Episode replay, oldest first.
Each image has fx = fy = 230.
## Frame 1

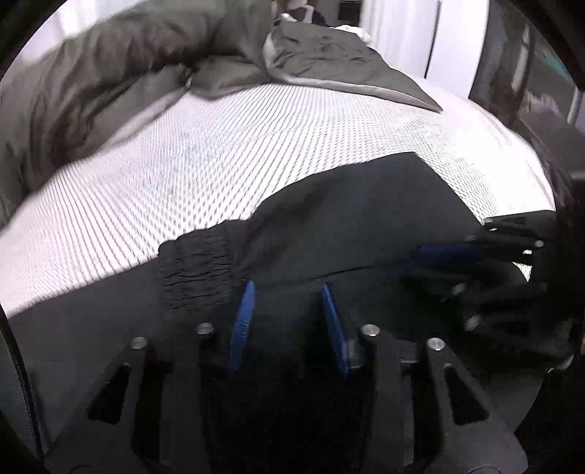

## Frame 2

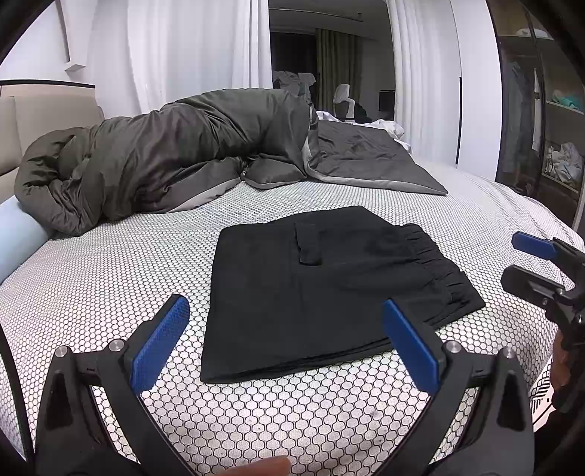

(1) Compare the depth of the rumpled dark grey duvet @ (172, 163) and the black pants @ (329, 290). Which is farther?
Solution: The rumpled dark grey duvet
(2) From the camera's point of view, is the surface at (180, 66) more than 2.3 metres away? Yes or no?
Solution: No
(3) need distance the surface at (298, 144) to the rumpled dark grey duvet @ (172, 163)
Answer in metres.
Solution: 0.418 metres
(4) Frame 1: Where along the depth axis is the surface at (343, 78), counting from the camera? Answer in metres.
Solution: 0.449 metres
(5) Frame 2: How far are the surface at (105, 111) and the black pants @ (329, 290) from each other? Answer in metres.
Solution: 1.852 metres
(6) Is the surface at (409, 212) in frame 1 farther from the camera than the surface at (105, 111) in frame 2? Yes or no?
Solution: No
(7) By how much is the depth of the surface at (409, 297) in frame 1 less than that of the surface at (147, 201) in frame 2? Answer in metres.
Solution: 0.438 metres
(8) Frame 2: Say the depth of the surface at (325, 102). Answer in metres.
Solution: 3.424 metres
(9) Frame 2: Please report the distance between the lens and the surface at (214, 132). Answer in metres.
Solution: 0.687 metres
